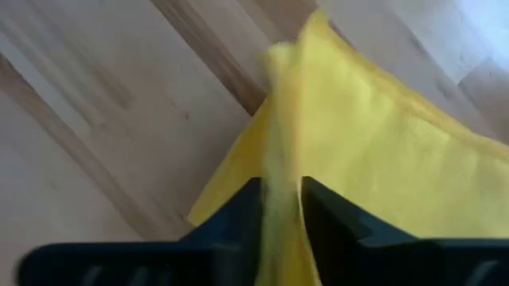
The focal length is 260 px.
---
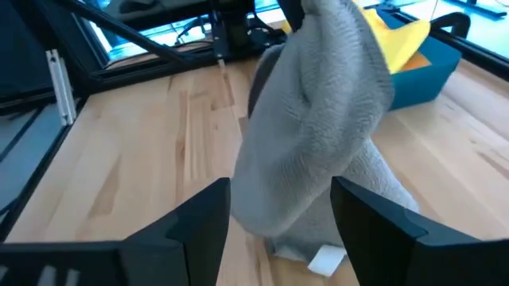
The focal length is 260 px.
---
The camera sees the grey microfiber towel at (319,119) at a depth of 12.3 centimetres.
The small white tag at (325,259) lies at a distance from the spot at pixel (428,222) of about 17.3 centimetres.
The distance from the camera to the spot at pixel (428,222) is 6.7 centimetres.
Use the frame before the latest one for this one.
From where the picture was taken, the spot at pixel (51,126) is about 15.2 centimetres away.
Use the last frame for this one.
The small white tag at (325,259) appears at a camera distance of 22.0 centimetres.
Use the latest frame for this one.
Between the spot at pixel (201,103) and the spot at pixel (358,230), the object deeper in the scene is the spot at pixel (201,103).
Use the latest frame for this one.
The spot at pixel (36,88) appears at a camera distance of 57.0 centimetres.
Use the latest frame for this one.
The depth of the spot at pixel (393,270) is 6.5 centimetres.
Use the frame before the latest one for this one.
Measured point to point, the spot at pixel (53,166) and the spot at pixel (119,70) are 6.9 centimetres apart.
